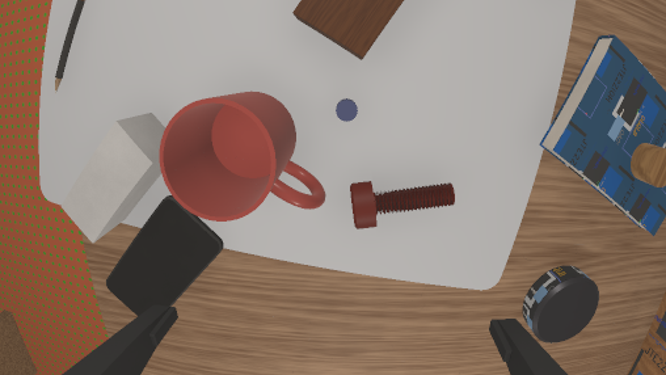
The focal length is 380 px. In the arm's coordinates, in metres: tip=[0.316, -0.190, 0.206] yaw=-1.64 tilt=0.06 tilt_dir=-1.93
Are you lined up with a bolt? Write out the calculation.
Bolt: at (395, 201)
Spot straight below the gripper: (337, 164)
Error right in the picture: about 0.047 m
Error up in the picture: about -0.024 m
Picture right, in the arm's axes = (cos(yaw), sin(yaw)) = (cos(-1.64), sin(-1.64)) = (-0.069, -0.998)
Picture up, in the arm's axes = (-sin(yaw), cos(yaw)) = (0.998, -0.069)
Move = error right * picture right + error up * picture up = 0.047 * (-0.069, -0.998) + (-0.024) * (0.998, -0.069) = (-0.027, -0.045) m
Goal = tip + move = (0.316, -0.190) + (-0.027, -0.045) = (0.289, -0.235) m
Length of the move = sqrt((-0.027)^2 + (-0.045)^2) = 0.052 m
Lined up (within 0.02 m)? 0.052 >= 0.02, so no
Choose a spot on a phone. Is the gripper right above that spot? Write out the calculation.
Phone: at (164, 258)
Spot straight below the gripper: (337, 164)
Error right in the picture: about -0.170 m
Error up in the picture: about -0.091 m
Picture right, in the arm's axes = (cos(yaw), sin(yaw)) = (cos(-1.64), sin(-1.64)) = (-0.069, -0.998)
Picture up, in the arm's axes = (-sin(yaw), cos(yaw)) = (0.998, -0.069)
Move = error right * picture right + error up * picture up = -0.170 * (-0.069, -0.998) + (-0.091) * (0.998, -0.069) = (-0.079, 0.176) m
Goal = tip + move = (0.316, -0.190) + (-0.079, 0.176) = (0.237, -0.014) m
Length of the move = sqrt((-0.079)^2 + 0.176^2) = 0.193 m
Lined up (within 0.02 m)? 0.193 >= 0.02, so no
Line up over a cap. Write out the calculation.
Cap: at (346, 109)
Spot straight below the gripper: (337, 164)
Error right in the picture: about 0.007 m
Error up in the picture: about 0.048 m
Picture right, in the arm's axes = (cos(yaw), sin(yaw)) = (cos(-1.64), sin(-1.64)) = (-0.069, -0.998)
Picture up, in the arm's axes = (-sin(yaw), cos(yaw)) = (0.998, -0.069)
Move = error right * picture right + error up * picture up = 0.007 * (-0.069, -0.998) + 0.048 * (0.998, -0.069) = (0.047, -0.010) m
Goal = tip + move = (0.316, -0.190) + (0.047, -0.010) = (0.363, -0.200) m
Length of the move = sqrt(0.047^2 + (-0.010)^2) = 0.048 m
Already lined up (within 0.02 m)? 0.048 >= 0.02, so no
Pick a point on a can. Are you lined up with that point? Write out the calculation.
Can: at (560, 304)
Spot straight below the gripper: (337, 164)
Error right in the picture: about 0.223 m
Error up in the picture: about -0.135 m
Picture right, in the arm's axes = (cos(yaw), sin(yaw)) = (cos(-1.64), sin(-1.64)) = (-0.069, -0.998)
Picture up, in the arm's axes = (-sin(yaw), cos(yaw)) = (0.998, -0.069)
Move = error right * picture right + error up * picture up = 0.223 * (-0.069, -0.998) + (-0.135) * (0.998, -0.069) = (-0.150, -0.213) m
Goal = tip + move = (0.316, -0.190) + (-0.150, -0.213) = (0.166, -0.403) m
Length of the move = sqrt((-0.150)^2 + (-0.213)^2) = 0.261 m
Lined up (within 0.02 m)? 0.261 >= 0.02, so no
